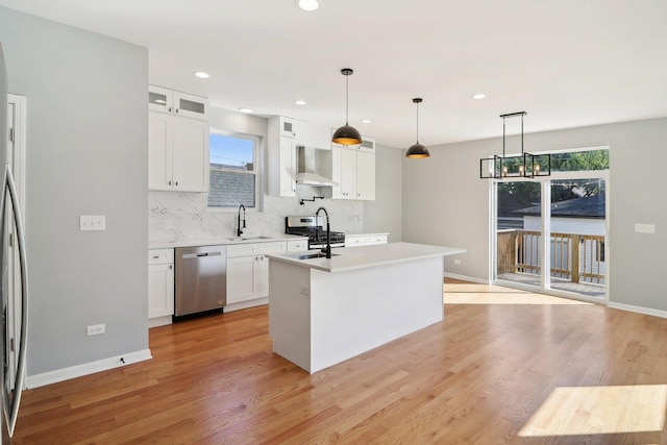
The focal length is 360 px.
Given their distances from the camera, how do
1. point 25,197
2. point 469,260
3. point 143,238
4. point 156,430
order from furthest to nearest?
point 469,260
point 143,238
point 25,197
point 156,430

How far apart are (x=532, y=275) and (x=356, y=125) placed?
13.1 ft

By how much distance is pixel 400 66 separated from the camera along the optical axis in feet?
10.9

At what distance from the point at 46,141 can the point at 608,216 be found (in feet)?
21.6

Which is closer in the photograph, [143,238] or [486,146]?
[143,238]

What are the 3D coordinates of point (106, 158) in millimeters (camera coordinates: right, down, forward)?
(-1846, -518, 2928)

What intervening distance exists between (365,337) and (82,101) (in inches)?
122

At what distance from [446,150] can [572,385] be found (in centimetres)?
502

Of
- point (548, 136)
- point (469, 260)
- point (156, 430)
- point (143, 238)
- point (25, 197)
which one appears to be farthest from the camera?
point (469, 260)

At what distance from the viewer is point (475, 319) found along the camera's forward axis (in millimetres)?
4438

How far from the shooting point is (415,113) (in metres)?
4.86

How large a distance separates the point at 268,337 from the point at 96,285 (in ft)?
5.44

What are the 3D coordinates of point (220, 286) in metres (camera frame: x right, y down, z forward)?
(-1.39, 0.78, 4.41)

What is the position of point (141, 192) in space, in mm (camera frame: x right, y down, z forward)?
(-1658, -261, 3100)

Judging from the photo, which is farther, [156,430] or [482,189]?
[482,189]

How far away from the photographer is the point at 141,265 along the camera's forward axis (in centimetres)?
311

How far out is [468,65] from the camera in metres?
3.26

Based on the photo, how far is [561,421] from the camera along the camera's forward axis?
2.31m

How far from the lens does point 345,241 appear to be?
5.98m

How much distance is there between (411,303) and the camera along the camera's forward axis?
12.8ft

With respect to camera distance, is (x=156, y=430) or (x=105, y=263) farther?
(x=105, y=263)

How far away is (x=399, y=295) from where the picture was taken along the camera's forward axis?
3762 mm

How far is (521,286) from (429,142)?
3061 mm
